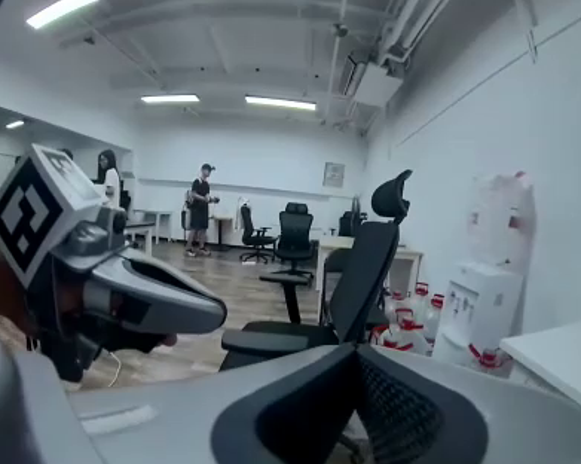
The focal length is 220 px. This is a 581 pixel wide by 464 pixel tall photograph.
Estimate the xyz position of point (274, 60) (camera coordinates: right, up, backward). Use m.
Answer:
(-0.408, 2.710, -3.202)

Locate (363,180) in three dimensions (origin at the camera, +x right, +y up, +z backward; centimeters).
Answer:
(155.6, 115.0, -469.0)

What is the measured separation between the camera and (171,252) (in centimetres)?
453.8

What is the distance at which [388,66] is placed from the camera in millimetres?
2153

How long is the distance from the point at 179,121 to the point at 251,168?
2.120 m

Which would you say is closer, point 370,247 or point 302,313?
point 370,247

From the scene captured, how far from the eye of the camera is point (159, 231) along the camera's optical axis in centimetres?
539.1

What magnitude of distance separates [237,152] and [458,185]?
15.087 feet

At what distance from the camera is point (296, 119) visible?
475.5 centimetres

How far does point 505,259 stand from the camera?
0.754 m

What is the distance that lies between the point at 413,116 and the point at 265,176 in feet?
11.188

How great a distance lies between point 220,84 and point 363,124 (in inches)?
115.42

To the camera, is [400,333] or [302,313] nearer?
[400,333]

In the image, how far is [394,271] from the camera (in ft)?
7.122

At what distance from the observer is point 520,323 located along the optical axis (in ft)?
2.213

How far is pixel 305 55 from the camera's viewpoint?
116.81 inches

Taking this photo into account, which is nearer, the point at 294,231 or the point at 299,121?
the point at 294,231

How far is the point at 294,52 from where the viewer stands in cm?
293.3

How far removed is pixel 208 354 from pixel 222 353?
9.3cm

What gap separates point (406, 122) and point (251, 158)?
3411 mm

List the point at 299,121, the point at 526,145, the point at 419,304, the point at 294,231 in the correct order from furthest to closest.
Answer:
1. the point at 299,121
2. the point at 294,231
3. the point at 419,304
4. the point at 526,145

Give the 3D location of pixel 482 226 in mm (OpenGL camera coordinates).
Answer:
(908, 32, -822)

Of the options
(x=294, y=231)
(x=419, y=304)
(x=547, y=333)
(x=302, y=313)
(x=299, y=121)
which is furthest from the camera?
(x=299, y=121)
